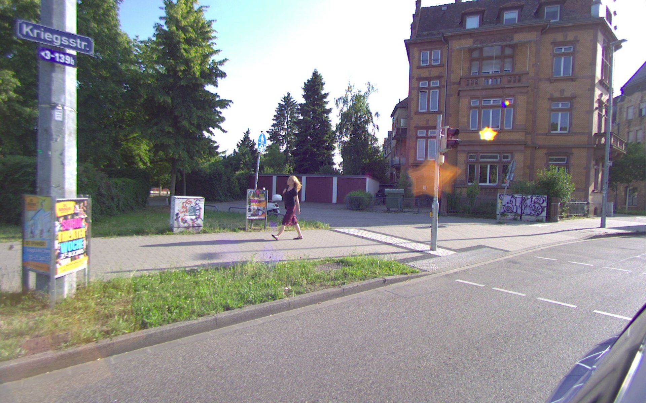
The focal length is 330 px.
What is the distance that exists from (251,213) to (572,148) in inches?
919

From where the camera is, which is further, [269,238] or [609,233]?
[609,233]

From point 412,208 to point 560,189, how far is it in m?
8.94

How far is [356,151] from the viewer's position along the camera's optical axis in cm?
4333

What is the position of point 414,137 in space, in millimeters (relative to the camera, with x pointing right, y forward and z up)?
(7542, 26278, 4554)

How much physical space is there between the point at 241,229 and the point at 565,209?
18.6m

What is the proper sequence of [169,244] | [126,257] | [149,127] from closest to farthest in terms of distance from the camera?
[126,257] → [169,244] → [149,127]

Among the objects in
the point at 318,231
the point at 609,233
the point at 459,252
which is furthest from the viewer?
the point at 609,233

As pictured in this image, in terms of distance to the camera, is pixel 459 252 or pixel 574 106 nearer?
pixel 459 252

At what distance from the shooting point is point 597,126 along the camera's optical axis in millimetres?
22603

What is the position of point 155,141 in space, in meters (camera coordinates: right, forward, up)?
(-7.60, 15.60, 2.52)

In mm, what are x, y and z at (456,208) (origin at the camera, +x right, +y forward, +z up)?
(8218, 19927, -608)

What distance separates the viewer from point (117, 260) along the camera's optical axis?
591 centimetres

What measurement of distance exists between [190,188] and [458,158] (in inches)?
808

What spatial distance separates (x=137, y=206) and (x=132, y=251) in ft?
37.2

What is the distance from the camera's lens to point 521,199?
716 inches

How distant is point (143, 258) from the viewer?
6.18 metres

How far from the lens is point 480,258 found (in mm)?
8137

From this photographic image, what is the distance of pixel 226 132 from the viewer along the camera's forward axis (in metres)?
20.5

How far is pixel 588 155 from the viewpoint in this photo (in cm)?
2248

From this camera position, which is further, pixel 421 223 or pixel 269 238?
pixel 421 223

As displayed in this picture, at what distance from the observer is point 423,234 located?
1105 centimetres

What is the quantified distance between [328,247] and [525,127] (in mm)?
20169
